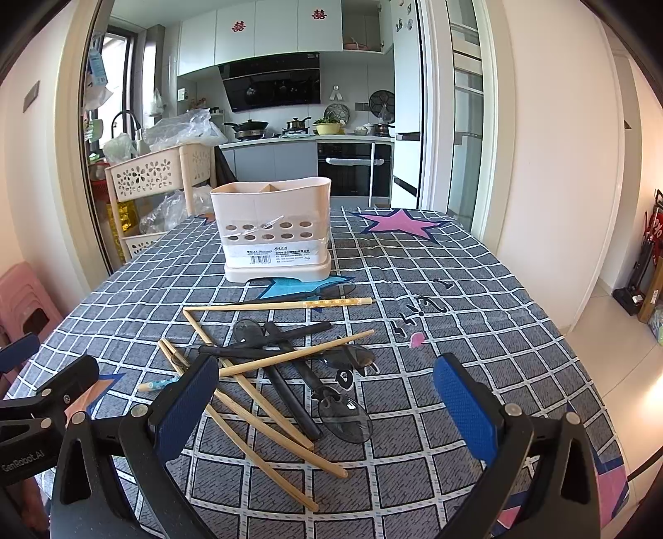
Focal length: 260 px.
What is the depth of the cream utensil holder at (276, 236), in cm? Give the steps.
True size ≈ 14.8 cm
Edge pixels: (218, 231), (330, 228)
Size in the image = sqrt((330 - 218)^2 + (231 - 228)^2) = 112 px
Distance from the camera = focal length * true size / size in the image = 260 * 14.8 / 112 = 34.4 cm
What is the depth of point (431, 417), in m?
0.17
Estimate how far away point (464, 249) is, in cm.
43.7
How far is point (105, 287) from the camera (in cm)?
35.1
